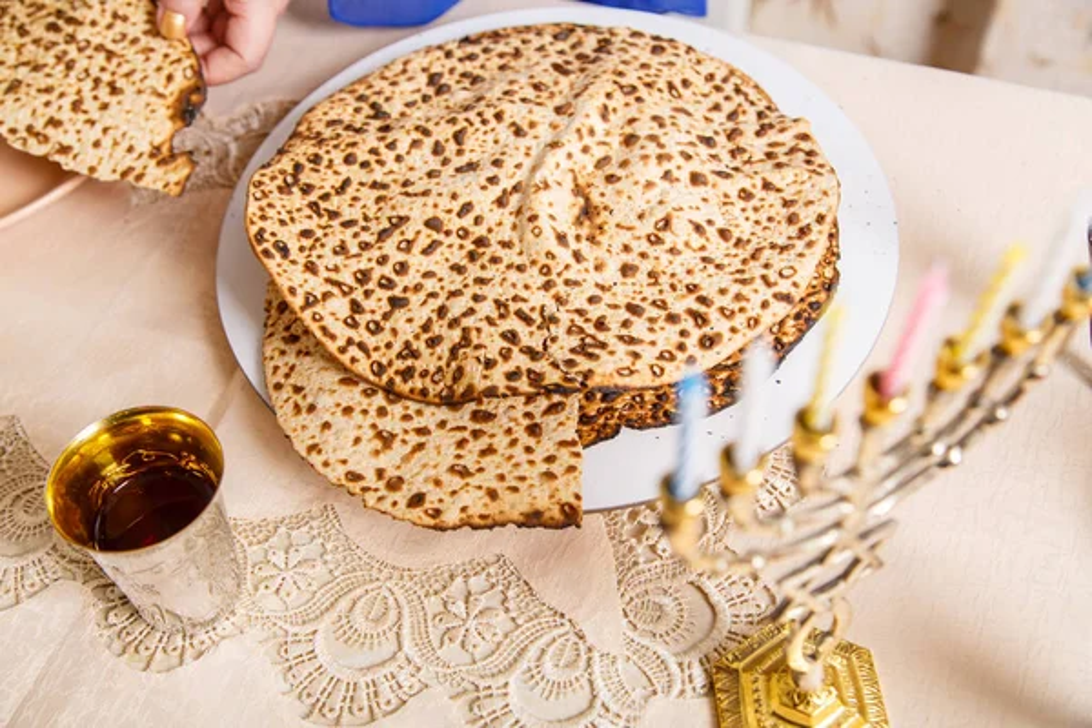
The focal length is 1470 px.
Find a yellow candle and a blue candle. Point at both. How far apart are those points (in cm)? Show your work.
Yellow candle: at (825, 370), depth ~ 45.4 cm
Blue candle: at (688, 432), depth ~ 47.0 cm
Gap across the image ~ 4.5 cm
Depth gap = 47.0 - 45.4 = 1.6 cm
Straight-line distance = sqrt(gap across the image**2 + depth gap**2) = sqrt(4.5**2 + 1.6**2) = 4.8 cm
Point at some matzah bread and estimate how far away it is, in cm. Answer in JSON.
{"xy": [541, 217], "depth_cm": 77.5}
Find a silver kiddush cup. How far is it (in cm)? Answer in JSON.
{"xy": [150, 512], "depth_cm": 68.7}
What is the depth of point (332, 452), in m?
0.718
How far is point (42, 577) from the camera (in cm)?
72.5
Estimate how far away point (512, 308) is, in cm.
75.0
